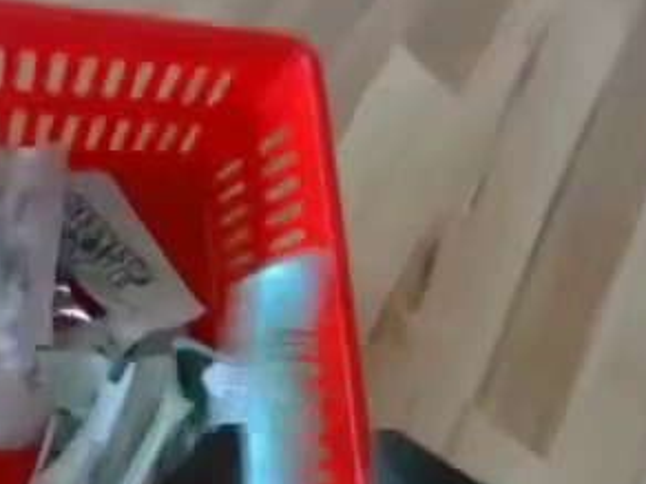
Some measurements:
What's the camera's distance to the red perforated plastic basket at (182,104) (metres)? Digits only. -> 0.192
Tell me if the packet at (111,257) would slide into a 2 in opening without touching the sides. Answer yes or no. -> yes
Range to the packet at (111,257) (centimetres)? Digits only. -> 20.1
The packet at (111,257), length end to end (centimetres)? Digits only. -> 4.4
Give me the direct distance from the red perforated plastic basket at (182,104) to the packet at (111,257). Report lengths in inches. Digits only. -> 1.8
